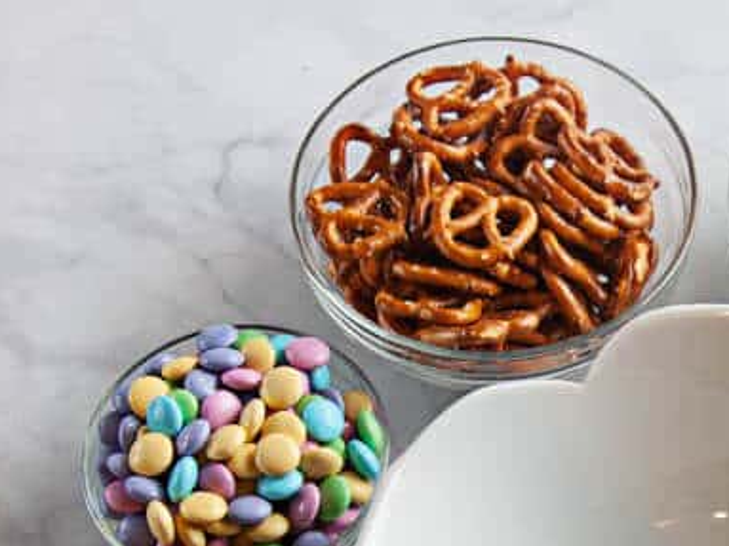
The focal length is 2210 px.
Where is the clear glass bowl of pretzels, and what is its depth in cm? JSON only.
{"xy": [492, 208], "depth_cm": 65.9}
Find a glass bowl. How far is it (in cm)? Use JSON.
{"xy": [604, 109], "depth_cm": 72.2}
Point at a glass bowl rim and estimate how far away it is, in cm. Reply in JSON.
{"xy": [474, 354], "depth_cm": 64.9}
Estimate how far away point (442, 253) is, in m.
0.656
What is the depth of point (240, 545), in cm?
63.7
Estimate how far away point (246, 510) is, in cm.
62.8
